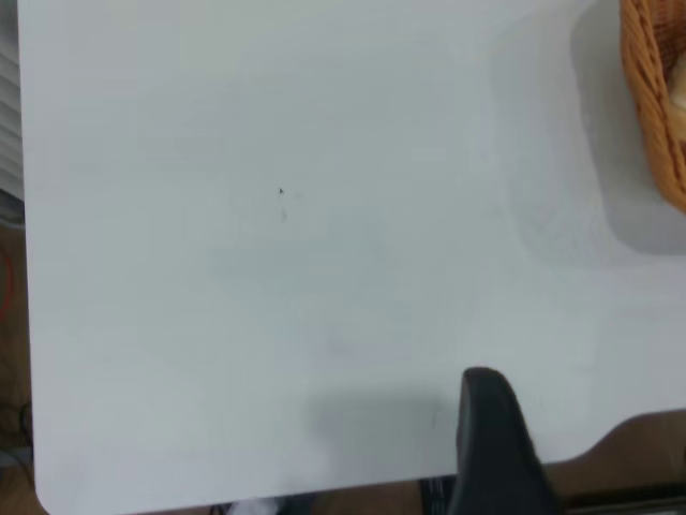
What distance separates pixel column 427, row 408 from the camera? It's 47.8 cm away.
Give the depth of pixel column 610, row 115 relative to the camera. That's 49.7 cm.
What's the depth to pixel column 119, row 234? 52.8 cm or so.
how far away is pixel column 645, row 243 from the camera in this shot Pixel column 645, row 243 sits about 48.0 cm away.
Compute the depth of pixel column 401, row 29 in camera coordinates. Roughly 52.8 cm from the viewpoint.
